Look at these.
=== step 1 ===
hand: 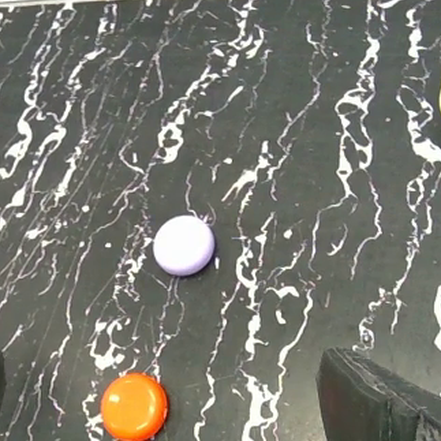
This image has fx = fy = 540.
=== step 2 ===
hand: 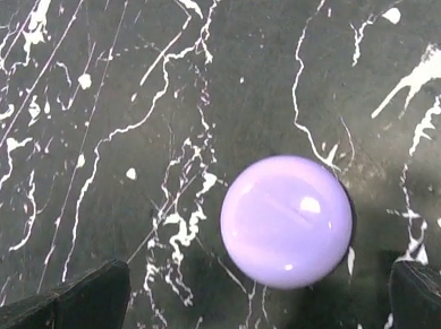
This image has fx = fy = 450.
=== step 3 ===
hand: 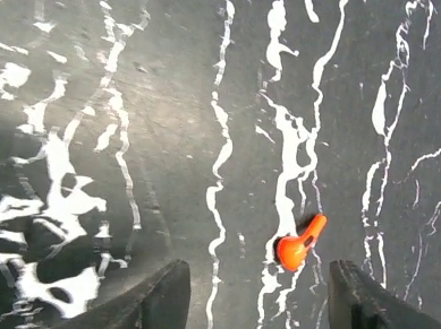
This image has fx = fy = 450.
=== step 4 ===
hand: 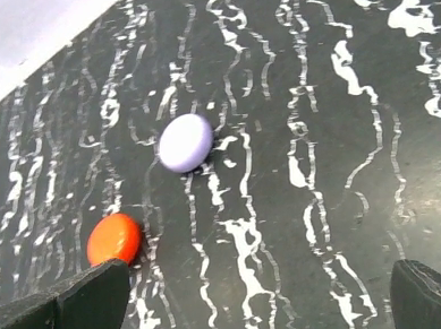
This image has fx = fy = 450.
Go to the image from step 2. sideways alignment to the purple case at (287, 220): 1.0 cm right
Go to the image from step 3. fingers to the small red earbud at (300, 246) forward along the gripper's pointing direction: 4.6 cm
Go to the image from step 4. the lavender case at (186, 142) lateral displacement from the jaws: 6.4 cm left
